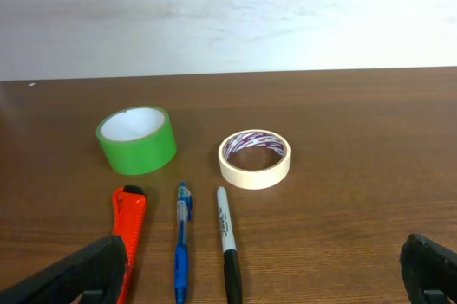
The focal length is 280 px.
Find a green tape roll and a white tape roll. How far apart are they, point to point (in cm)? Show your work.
Green tape roll: pixel (151, 152), depth: about 34.1 cm
White tape roll: pixel (250, 179), depth: about 32.5 cm
Offset across the image: about 12.5 cm
Depth offset = 34.1 - 32.5 = 1.6 cm
Total distance = sqrt(offset across the image^2 + depth offset^2) = sqrt(12.5^2 + 1.6^2) = 12.6 cm
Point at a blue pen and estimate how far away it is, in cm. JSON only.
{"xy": [184, 195], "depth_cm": 31.6}
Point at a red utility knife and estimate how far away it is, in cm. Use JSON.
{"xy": [128, 198], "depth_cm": 30.4}
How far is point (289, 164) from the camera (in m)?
0.37
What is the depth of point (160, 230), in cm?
28.9
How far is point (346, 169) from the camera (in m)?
0.36
